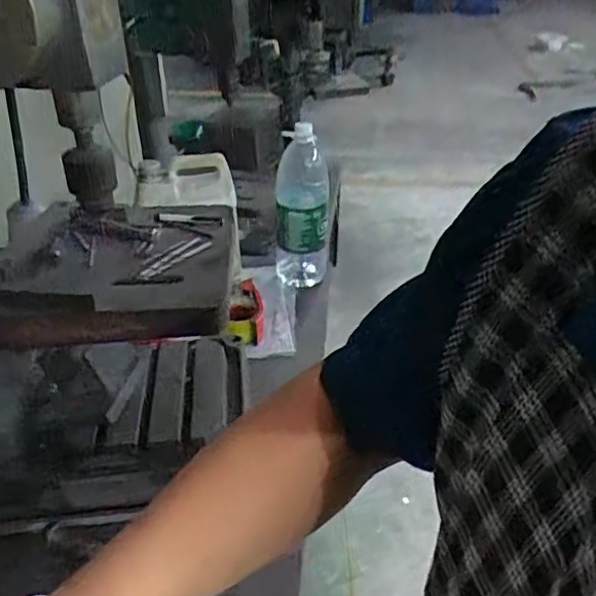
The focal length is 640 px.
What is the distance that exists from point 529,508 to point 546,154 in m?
0.147

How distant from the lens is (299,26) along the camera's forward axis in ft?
6.052

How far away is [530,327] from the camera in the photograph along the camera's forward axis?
0.838 feet

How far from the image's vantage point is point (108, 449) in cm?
83.4

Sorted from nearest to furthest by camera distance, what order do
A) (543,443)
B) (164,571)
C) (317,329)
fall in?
(543,443), (164,571), (317,329)

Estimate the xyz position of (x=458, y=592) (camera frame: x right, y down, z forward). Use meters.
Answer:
(0.073, 0.133, 0.288)

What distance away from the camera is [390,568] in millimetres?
1417

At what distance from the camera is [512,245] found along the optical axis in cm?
26.8

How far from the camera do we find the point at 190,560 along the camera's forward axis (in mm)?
352

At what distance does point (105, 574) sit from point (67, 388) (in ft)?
1.788

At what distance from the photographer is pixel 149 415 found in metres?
0.864

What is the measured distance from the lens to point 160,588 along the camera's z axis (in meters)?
0.337

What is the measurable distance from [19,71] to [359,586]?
1247mm

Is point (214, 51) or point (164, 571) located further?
point (214, 51)

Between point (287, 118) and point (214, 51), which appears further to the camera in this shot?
point (287, 118)

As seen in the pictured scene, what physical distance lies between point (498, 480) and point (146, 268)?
1.859 ft

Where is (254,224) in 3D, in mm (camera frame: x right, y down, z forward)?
(-116, -196, 1697)

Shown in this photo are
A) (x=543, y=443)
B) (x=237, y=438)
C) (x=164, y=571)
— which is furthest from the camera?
(x=237, y=438)

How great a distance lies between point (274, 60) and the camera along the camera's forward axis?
71.88 inches

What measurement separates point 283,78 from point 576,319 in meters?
1.799

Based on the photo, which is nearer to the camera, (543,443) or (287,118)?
(543,443)

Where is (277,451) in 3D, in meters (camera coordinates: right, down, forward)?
(-0.012, 0.094, 0.390)

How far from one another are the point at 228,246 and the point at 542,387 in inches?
23.99
